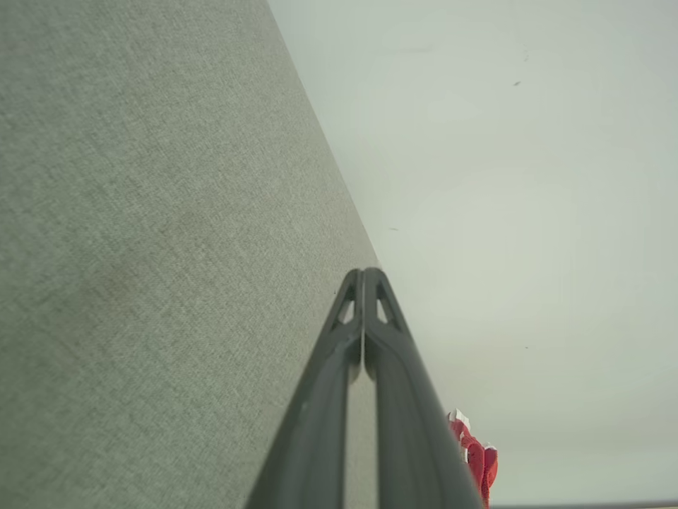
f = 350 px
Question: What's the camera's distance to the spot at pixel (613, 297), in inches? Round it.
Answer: 26 in or so.

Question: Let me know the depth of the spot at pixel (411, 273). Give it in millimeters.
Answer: 701 mm or so.

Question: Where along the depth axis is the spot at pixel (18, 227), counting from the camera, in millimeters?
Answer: Looks like 119 mm.

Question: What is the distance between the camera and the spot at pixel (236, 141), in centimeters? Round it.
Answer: About 25 cm from the camera.

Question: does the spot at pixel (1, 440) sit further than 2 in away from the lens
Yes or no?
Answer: Yes

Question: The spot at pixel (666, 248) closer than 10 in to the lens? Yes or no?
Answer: No

